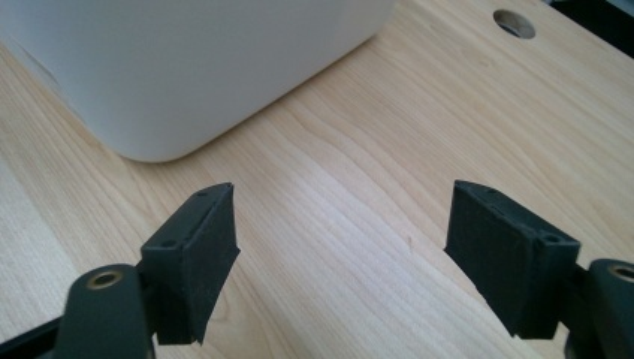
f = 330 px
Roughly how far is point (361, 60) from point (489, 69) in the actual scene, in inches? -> 5 inches
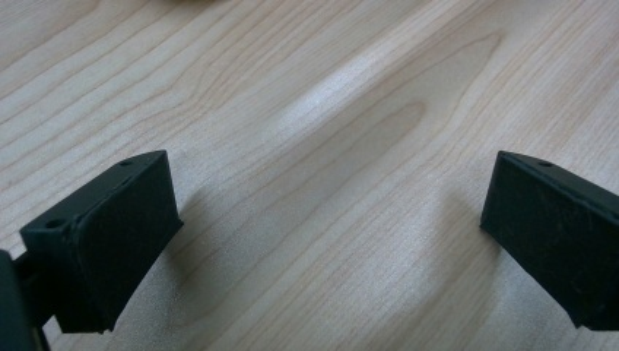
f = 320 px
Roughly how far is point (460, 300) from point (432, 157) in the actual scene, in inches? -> 2 inches
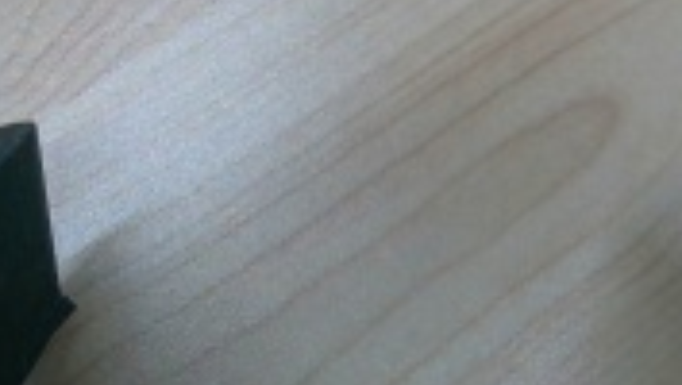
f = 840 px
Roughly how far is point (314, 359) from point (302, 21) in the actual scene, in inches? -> 2 inches
